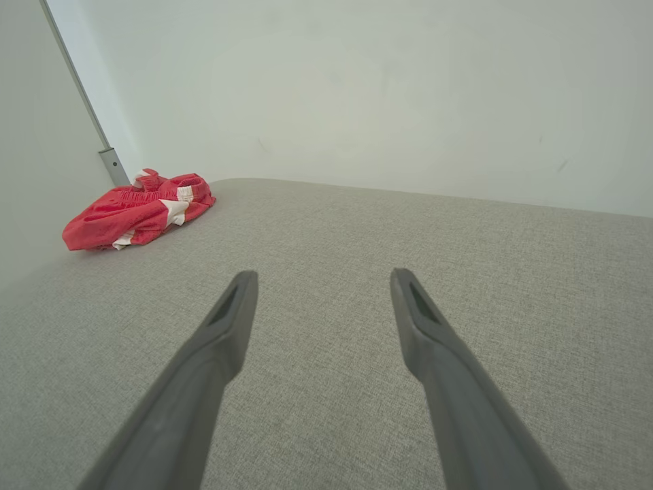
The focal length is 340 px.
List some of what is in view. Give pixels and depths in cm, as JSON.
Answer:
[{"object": "garment", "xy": [135, 211], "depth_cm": 40.2}]

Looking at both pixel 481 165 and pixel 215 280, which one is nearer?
pixel 215 280

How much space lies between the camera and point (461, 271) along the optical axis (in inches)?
10.04

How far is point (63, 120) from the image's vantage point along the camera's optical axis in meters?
0.890

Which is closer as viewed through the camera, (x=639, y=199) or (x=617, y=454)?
(x=617, y=454)

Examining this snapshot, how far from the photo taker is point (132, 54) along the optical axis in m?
0.867

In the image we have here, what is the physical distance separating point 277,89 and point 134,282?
1.626 feet

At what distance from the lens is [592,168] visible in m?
0.438

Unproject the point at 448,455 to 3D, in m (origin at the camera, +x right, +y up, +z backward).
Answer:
(0.024, -0.042, -0.061)

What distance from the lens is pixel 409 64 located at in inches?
20.44

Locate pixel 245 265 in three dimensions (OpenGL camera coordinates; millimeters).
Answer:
(-77, -19, -318)

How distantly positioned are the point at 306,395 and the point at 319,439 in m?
0.028

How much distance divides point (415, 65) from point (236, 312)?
541mm

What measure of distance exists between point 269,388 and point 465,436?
162mm

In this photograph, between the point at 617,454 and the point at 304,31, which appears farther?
the point at 304,31

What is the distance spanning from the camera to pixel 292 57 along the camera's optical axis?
0.628 meters

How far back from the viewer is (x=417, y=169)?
581 mm

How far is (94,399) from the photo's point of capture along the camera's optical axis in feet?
0.738
